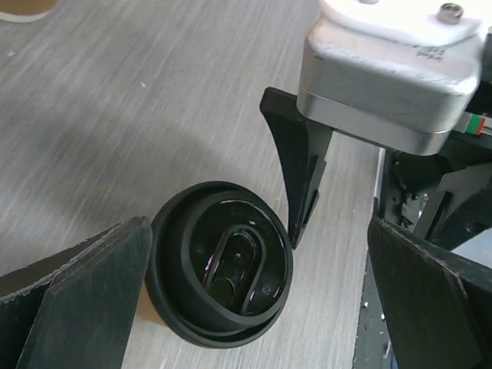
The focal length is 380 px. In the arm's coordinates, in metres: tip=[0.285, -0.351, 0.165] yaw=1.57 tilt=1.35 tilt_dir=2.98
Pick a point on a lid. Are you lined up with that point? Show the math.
Lid: at (220, 266)
Going straight down, the gripper lands at: (258, 225)
Gap right in the picture ~ 0.010 m (measured parallel to the ground, though from here the point appears left of the landing spot)
Gap up in the picture ~ -0.007 m
Picture right, in the arm's axes = (cos(yaw), sin(yaw)) = (cos(1.57), sin(1.57)) = (0.001, 1.000)
Picture up, in the arm's axes = (-sin(yaw), cos(yaw)) = (-1.000, 0.001)
Move = gap right * picture right + gap up * picture up = 0.010 * (0.001, 1.000) + (-0.007) * (-1.000, 0.001) = (0.007, 0.010) m
New position = tip + move = (0.285, -0.351) + (0.007, 0.010) = (0.292, -0.341) m
Length of the move = sqrt(0.007**2 + 0.010**2) = 0.012 m
Lined up (within 0.02 m)? 0.012 < 0.02, so yes
